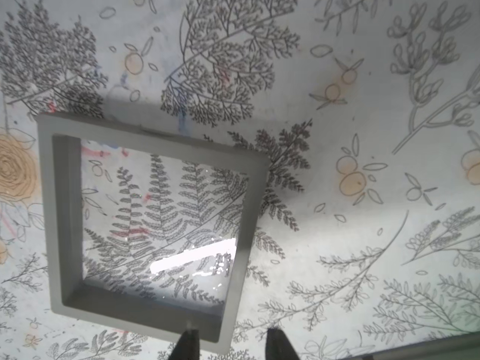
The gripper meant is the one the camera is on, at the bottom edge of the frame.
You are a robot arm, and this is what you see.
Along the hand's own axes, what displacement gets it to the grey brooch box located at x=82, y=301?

9.3 centimeters left, 3.3 centimeters down and 4.8 centimeters forward

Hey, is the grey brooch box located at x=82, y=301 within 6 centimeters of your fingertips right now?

No

